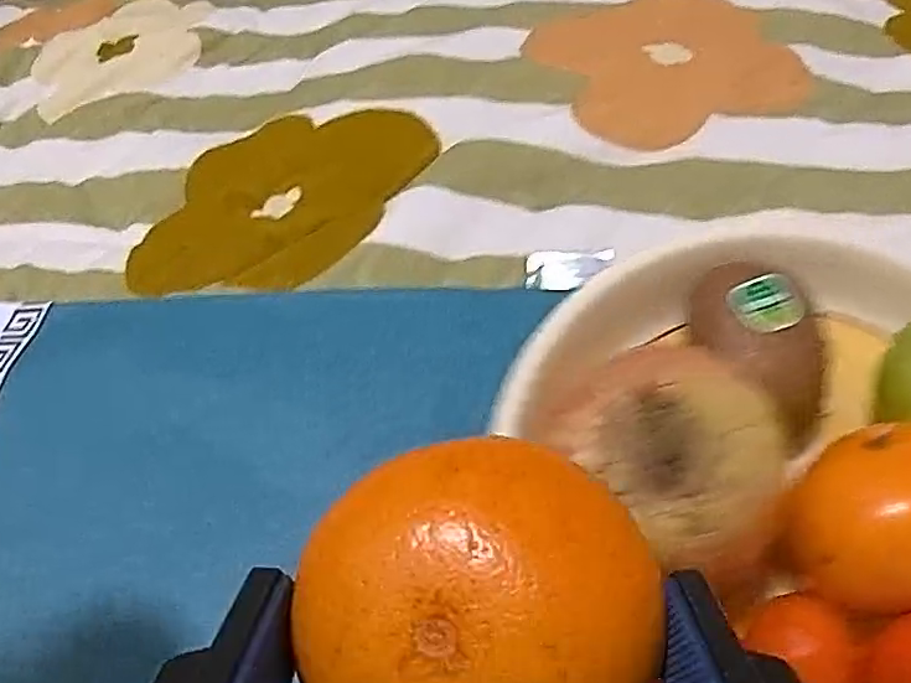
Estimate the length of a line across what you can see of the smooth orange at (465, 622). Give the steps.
True size ~ 5.3 cm
Opposite edges: (293, 622), (662, 622)
Size in the image = 662 - 293 = 369 px
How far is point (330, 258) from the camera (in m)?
0.582
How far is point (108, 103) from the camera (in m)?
0.810
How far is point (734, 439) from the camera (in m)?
0.182
